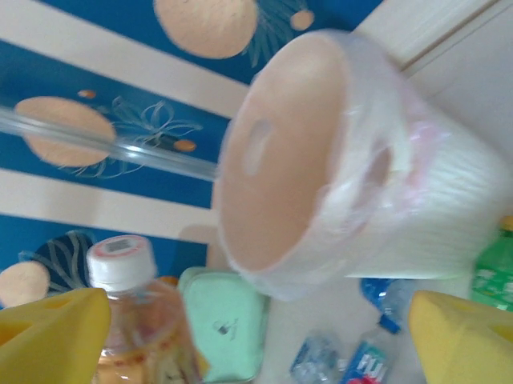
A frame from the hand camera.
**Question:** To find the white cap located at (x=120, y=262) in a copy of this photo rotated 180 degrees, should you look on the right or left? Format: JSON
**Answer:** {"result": "right"}

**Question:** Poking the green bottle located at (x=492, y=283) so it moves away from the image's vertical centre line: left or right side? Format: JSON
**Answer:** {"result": "left"}

